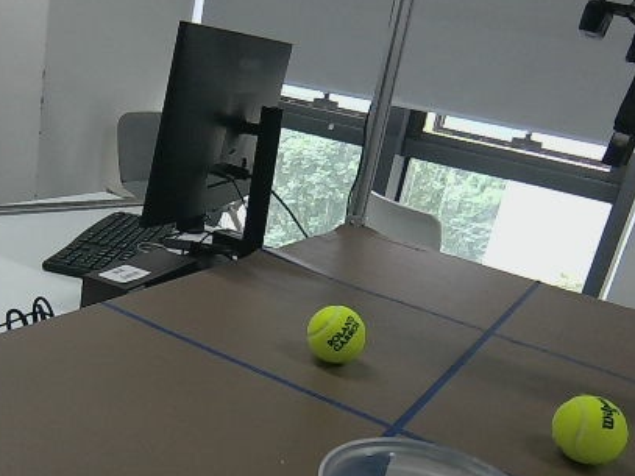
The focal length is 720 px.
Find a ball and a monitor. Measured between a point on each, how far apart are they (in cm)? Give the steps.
Ball: at (588, 423), depth ≈ 70.0 cm
Monitor: at (220, 119), depth ≈ 126.2 cm
Gap across the image ≈ 57.5 cm
Depth gap = 126.2 - 70.0 = 56.2 cm
Distance = √(gap across the image² + depth gap²) = √(57.5² + 56.2²) = 80.4 cm
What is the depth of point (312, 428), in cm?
70.6
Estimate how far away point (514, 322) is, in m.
1.112
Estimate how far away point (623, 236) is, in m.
2.432
